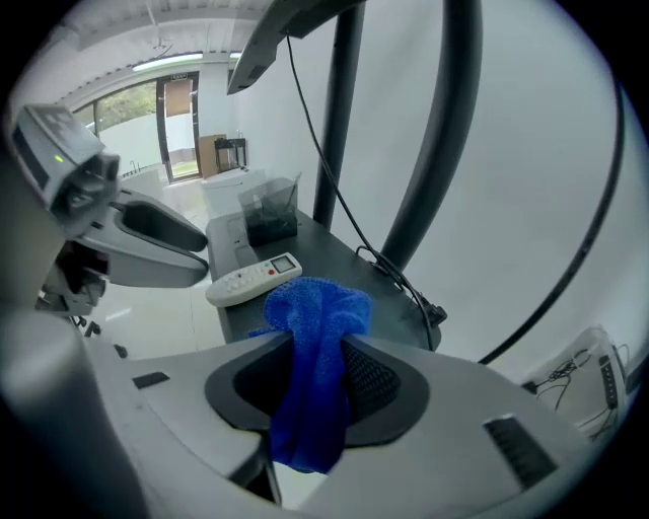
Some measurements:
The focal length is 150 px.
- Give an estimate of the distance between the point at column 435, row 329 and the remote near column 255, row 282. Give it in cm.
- Around 23.8 centimetres
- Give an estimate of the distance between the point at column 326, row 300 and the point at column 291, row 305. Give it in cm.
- Around 2.5 centimetres
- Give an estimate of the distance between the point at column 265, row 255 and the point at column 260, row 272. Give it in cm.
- Around 6.5 centimetres
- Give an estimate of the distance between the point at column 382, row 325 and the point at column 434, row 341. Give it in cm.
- Around 7.3 centimetres
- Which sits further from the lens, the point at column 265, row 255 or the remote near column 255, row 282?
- The point at column 265, row 255
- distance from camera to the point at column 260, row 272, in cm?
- Around 19.2 centimetres
